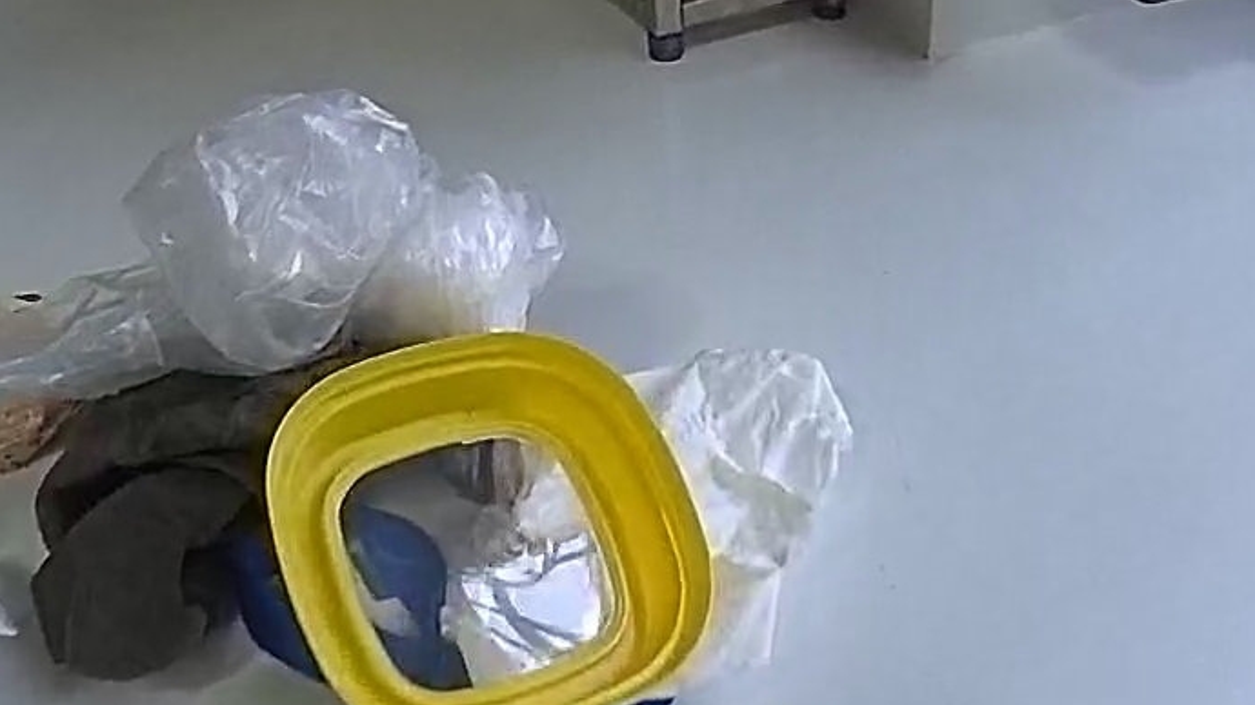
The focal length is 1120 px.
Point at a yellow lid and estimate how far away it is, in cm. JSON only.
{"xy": [477, 387], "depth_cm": 20.3}
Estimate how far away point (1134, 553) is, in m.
0.213
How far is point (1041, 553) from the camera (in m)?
0.218
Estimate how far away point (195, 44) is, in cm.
42.7
